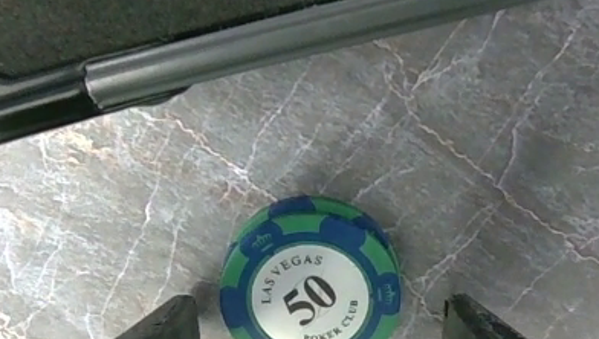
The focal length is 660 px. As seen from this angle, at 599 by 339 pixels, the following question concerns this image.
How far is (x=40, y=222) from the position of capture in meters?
0.151

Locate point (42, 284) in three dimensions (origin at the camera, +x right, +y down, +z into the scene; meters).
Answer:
(-0.060, 0.027, 0.154)

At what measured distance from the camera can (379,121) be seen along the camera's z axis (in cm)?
14.0

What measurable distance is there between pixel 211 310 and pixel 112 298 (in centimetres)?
2.3

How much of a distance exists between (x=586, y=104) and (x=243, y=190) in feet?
0.244

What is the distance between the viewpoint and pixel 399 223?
14.5cm

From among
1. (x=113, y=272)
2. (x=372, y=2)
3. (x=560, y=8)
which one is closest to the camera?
(x=372, y=2)

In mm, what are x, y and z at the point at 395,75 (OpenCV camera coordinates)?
(20, -19, 137)

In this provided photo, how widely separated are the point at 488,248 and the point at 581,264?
2.2 centimetres

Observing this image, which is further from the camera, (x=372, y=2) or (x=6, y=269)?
(x=6, y=269)

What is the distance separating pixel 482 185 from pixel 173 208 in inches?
2.67

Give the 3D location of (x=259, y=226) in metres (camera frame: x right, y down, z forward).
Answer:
(-0.008, 0.013, 0.142)

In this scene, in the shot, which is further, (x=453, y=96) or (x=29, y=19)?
(x=453, y=96)

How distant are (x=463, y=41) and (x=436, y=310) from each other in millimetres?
60

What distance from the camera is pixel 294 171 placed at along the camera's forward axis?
14.4cm

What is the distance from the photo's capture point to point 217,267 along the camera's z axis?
0.493 feet

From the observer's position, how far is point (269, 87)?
140 millimetres

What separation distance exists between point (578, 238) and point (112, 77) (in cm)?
10.9

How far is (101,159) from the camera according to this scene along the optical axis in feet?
0.479

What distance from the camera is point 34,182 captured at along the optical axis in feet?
0.487

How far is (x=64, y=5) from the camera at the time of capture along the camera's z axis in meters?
0.076

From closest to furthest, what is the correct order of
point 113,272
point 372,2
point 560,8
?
point 372,2, point 560,8, point 113,272

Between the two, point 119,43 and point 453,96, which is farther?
point 453,96
